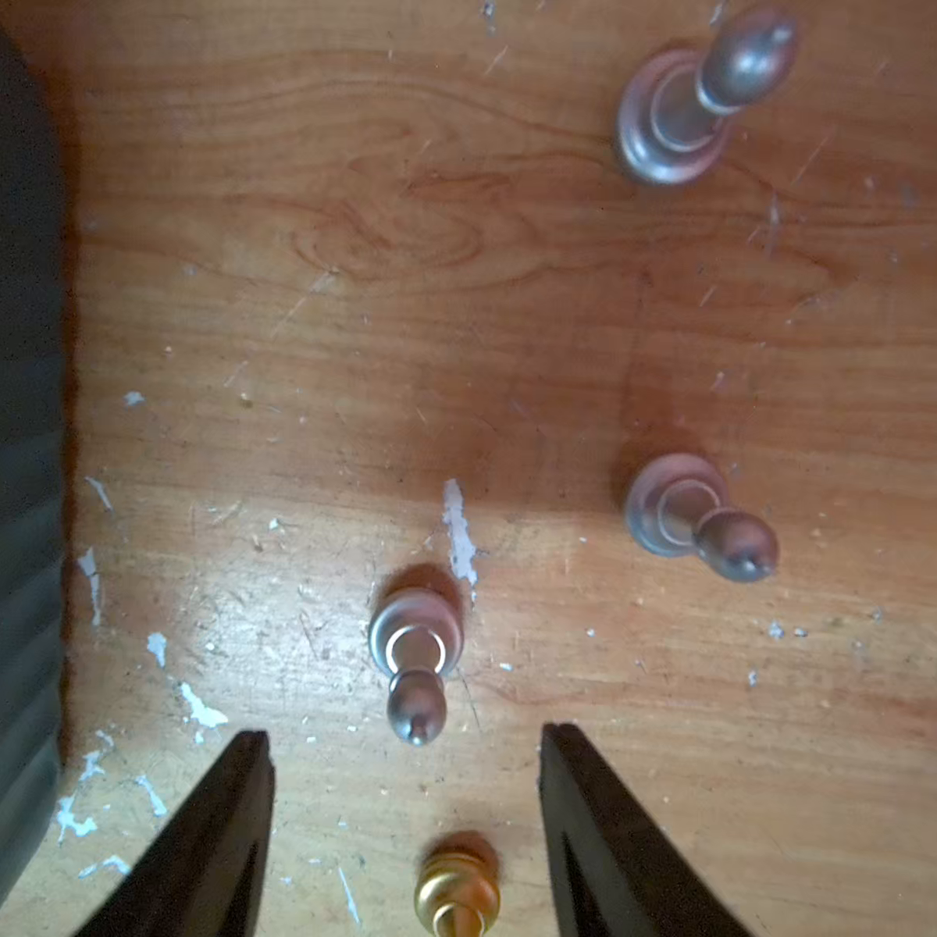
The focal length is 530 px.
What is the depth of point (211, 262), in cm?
12.9
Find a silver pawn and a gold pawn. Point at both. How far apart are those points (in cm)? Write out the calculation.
Silver pawn: pixel (413, 650), depth: about 13.2 cm
Gold pawn: pixel (455, 893), depth: about 15.6 cm
Difference in the image plane: about 7.7 cm
Depth difference = 15.6 - 13.2 = 2.4 cm
Distance = sqrt(difference in the image plane^2 + depth difference^2) = sqrt(7.7^2 + 2.4^2) = 8.1 cm
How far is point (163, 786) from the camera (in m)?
0.159
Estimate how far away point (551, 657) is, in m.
0.148
